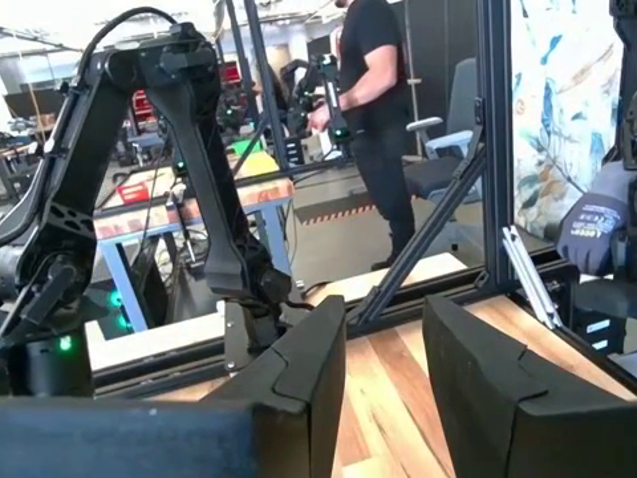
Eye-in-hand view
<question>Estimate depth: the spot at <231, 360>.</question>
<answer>58.9 cm.</answer>
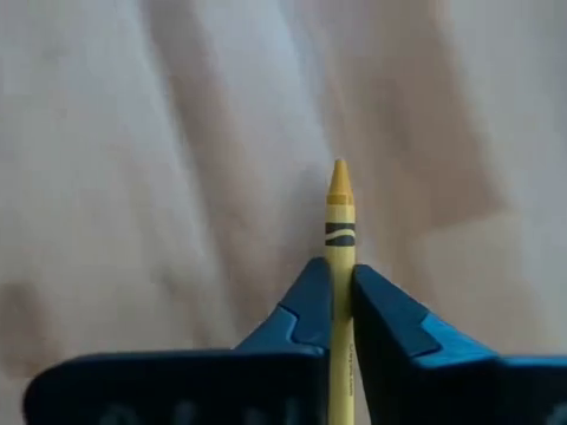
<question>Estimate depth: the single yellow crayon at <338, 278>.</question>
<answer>9.7 cm.</answer>
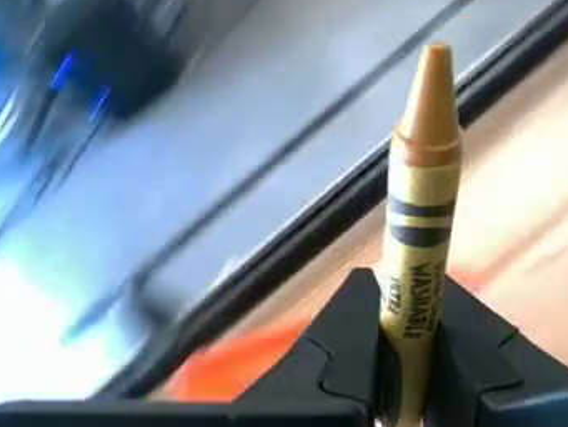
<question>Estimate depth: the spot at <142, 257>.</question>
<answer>204.5 cm.</answer>
